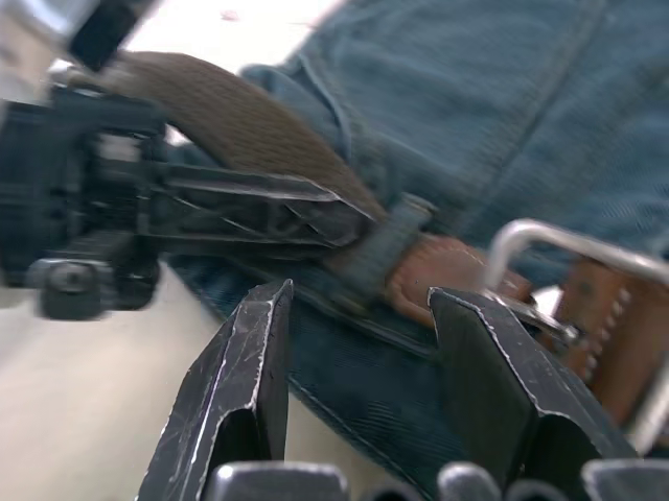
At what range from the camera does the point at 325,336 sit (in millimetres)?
135

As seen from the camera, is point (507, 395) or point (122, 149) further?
point (122, 149)

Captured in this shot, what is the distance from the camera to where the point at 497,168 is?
157 mm

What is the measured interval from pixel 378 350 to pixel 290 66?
0.184 m

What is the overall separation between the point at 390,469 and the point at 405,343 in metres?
0.036

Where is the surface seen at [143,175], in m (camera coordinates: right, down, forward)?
(-0.054, -0.021, 0.115)

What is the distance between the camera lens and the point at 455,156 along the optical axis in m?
0.167

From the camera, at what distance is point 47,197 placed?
0.102 meters

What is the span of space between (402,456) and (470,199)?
0.091 metres

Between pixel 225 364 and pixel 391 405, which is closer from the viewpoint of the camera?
pixel 225 364

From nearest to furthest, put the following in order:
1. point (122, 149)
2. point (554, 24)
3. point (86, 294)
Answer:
1. point (86, 294)
2. point (122, 149)
3. point (554, 24)

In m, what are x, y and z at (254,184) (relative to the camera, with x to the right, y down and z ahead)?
(-0.025, -0.020, 0.130)

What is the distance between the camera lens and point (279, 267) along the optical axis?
0.149 meters

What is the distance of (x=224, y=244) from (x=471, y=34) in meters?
0.184

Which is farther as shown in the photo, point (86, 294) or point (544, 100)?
point (544, 100)

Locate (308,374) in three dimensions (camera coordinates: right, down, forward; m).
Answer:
(-0.008, 0.040, 0.131)

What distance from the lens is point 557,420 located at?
0.058 m

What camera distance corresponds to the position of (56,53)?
0.353 ft

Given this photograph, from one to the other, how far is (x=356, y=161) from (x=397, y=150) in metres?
0.019

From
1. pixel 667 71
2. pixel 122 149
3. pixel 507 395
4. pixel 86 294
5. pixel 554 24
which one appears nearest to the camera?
pixel 507 395

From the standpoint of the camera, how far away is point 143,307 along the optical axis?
0.398 feet

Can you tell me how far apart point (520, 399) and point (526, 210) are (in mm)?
97

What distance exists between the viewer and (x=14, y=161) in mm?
98
